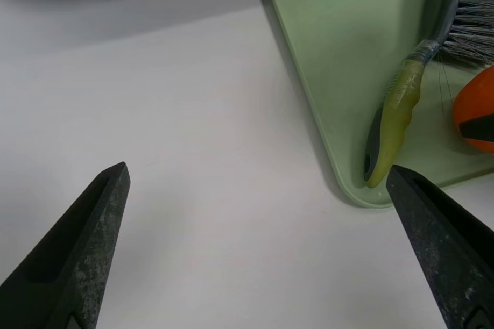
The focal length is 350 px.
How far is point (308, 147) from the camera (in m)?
0.310
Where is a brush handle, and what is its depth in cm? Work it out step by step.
Location: (390, 123)
Endpoints: (367, 186), (414, 60)
Apparent size = sqrt((414 - 367)^2 + (186 - 60)^2) = 134 px
Physical size ≈ 11.7 cm
Depth = focal length * physical size / apparent size = 350 * 11.7 / 134 = 30.6 cm
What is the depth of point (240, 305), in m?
0.277
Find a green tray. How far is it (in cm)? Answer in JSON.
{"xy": [349, 28], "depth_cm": 33.8}
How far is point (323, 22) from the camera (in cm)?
33.9
